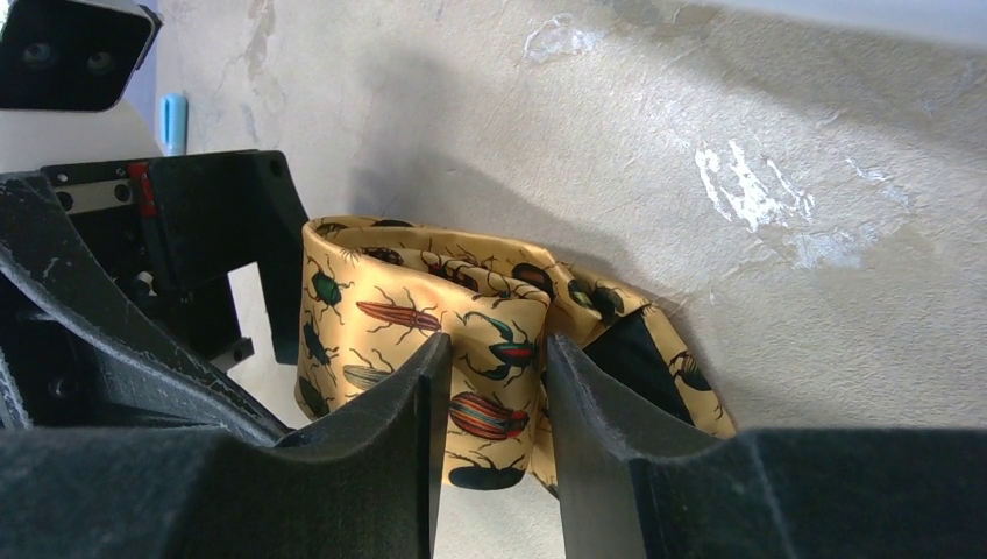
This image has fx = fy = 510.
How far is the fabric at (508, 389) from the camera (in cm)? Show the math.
Real span ≈ 7.6 cm
Endpoints: (492, 488), (532, 246)
Span in the image = √((532 - 492)² + (488 - 246)²) = 245 px
Depth = focal length × real span / span in the image = 510 × 7.6 / 245 = 15.8 cm
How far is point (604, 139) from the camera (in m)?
0.150
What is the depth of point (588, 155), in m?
0.155
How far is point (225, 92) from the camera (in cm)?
38.3
